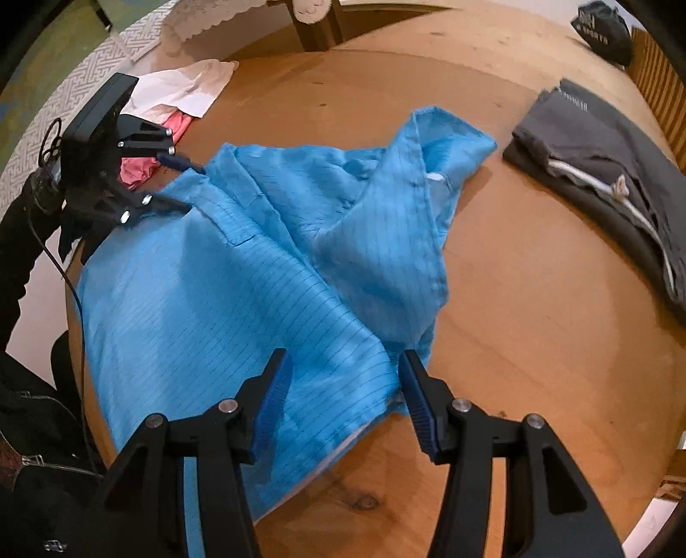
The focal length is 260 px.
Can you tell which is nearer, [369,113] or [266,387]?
[266,387]

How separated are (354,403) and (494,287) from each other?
0.107 m

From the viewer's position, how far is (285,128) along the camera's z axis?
0.847 feet

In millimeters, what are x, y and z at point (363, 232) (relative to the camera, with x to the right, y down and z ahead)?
(10, -28, 133)

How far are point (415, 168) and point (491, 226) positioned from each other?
2.75 inches

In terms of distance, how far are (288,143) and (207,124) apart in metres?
0.218

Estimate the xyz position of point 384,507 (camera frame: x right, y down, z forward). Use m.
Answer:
(0.024, 0.126, 0.110)

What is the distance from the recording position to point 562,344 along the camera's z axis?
0.118 metres

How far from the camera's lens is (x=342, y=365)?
118 mm

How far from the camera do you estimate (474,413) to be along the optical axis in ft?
0.239

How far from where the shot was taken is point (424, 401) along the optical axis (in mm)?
85

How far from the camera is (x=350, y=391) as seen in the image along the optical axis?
0.111 metres

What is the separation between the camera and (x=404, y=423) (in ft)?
0.421

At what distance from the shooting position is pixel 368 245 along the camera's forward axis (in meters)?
0.131

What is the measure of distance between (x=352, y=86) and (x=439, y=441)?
1.201 ft

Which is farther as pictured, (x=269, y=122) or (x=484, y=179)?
(x=269, y=122)

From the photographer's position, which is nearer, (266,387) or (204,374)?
(266,387)
